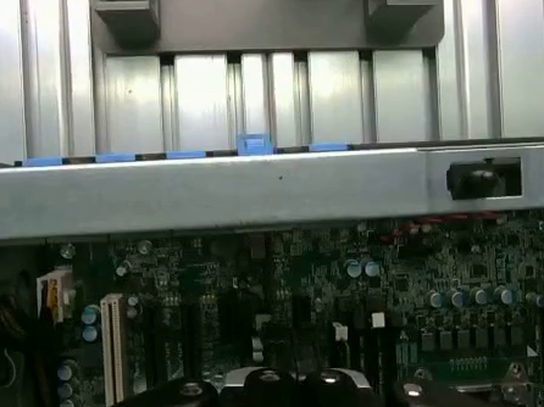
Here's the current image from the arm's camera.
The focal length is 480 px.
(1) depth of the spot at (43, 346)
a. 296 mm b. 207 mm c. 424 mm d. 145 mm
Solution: b
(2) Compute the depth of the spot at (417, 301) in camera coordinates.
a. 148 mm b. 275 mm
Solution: b
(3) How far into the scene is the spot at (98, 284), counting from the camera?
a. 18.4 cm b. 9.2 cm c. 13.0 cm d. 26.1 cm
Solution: d
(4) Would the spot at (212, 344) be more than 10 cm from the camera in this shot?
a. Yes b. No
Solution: a
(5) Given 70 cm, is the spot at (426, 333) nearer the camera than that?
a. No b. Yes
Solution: b
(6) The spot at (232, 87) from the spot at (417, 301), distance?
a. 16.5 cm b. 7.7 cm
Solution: a
